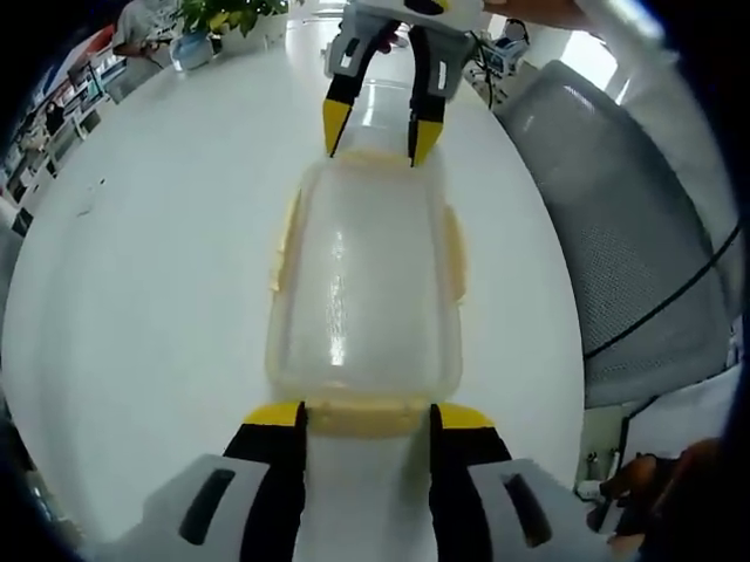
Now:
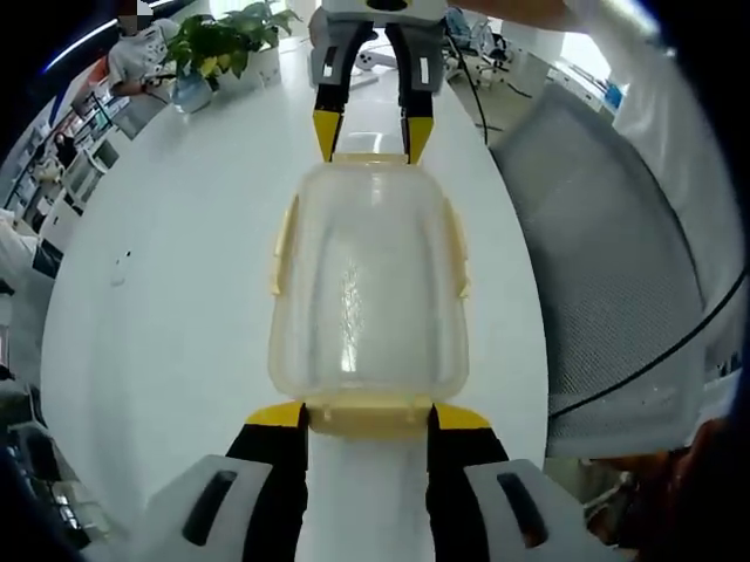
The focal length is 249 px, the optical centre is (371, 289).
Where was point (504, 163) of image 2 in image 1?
[511, 127]
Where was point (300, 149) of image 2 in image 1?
[307, 90]
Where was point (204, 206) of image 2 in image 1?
[196, 133]
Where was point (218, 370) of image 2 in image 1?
[180, 290]
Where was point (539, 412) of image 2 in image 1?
[576, 355]
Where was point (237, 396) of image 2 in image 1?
[200, 323]
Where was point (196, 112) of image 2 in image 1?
[195, 69]
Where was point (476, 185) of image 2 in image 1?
[485, 136]
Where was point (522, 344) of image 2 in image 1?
[550, 277]
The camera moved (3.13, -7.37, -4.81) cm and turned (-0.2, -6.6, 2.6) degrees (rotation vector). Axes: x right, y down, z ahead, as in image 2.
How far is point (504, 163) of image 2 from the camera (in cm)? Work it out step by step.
In image 1: (511, 127)
Lens distortion: too large to triangulate
Depth by eye ~ 31.5 cm
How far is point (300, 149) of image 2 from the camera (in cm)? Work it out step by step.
In image 1: (307, 90)
Lens distortion: too large to triangulate
Depth by eye ~ 32.0 cm
